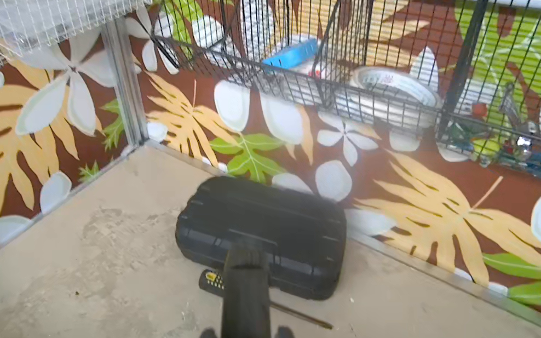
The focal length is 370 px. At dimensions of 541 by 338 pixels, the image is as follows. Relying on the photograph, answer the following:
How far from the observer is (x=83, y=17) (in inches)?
19.01

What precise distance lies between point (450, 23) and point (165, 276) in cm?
49.7

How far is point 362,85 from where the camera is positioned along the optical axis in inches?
15.91

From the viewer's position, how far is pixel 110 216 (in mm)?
655

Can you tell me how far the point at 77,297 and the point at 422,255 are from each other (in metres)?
0.537

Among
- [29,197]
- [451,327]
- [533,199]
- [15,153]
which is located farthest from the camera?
[29,197]

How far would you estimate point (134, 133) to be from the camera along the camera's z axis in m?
0.839

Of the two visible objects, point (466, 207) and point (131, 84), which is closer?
point (466, 207)

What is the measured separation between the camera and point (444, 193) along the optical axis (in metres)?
0.546

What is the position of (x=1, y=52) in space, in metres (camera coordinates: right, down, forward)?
(-0.325, -0.131, 0.412)

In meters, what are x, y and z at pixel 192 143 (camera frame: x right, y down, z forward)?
(-0.172, -0.054, 0.791)

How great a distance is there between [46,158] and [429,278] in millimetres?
697

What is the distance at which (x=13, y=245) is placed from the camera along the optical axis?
1.974 feet

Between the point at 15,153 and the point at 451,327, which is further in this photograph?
the point at 15,153

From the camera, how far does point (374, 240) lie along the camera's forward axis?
0.652 meters

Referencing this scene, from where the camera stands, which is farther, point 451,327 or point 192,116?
point 192,116

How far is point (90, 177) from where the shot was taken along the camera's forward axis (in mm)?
792

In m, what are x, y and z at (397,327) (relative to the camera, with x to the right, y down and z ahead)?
(0.166, 0.194, 0.522)

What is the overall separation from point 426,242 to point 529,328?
0.152 m

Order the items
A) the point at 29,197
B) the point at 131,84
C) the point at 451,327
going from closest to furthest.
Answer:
the point at 451,327 → the point at 29,197 → the point at 131,84

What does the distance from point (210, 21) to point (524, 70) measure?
1.403 ft

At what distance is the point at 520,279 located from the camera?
0.558 metres

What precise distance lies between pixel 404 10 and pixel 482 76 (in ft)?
0.367
